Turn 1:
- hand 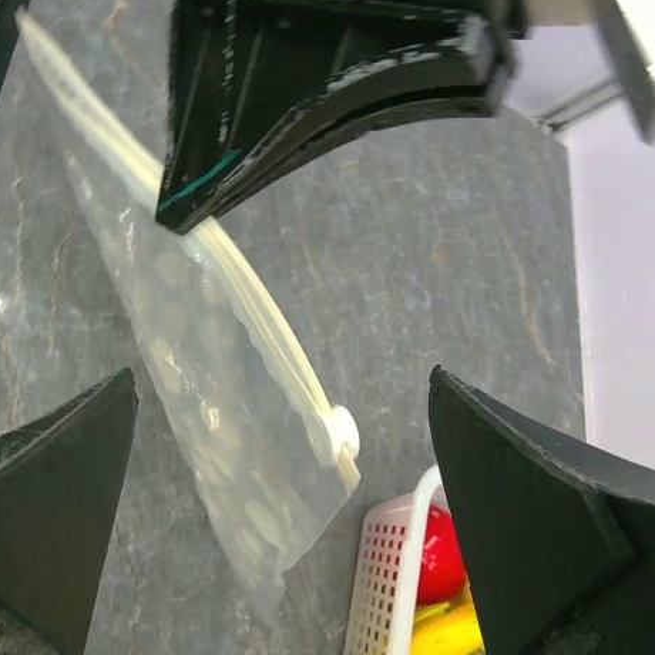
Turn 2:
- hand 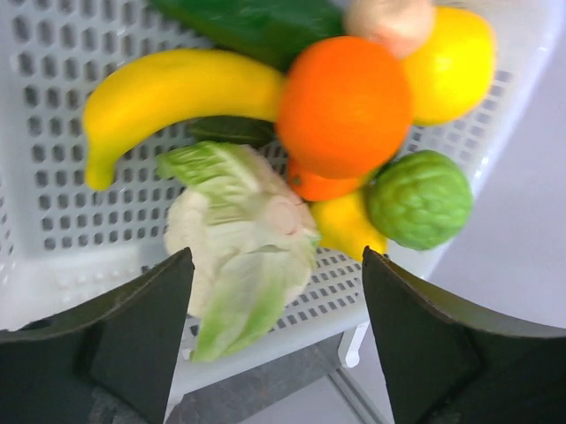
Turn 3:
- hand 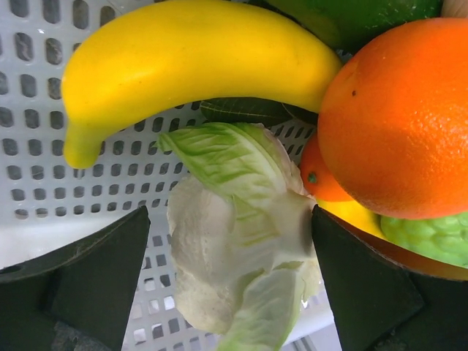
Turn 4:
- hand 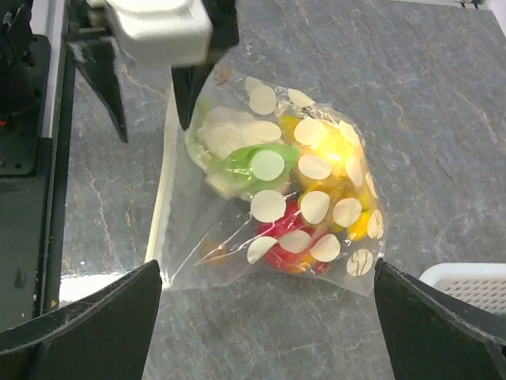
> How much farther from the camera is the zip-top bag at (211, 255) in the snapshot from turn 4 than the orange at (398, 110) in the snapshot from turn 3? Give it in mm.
211
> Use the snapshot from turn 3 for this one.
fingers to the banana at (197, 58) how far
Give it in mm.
80
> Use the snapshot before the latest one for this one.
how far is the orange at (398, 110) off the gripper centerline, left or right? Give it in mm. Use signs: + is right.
+55
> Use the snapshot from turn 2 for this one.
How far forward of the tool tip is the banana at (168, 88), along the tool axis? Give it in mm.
83
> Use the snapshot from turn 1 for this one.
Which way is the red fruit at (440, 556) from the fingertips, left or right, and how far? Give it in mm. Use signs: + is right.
+116
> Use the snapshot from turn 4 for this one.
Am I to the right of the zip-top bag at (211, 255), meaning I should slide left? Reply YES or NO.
YES.
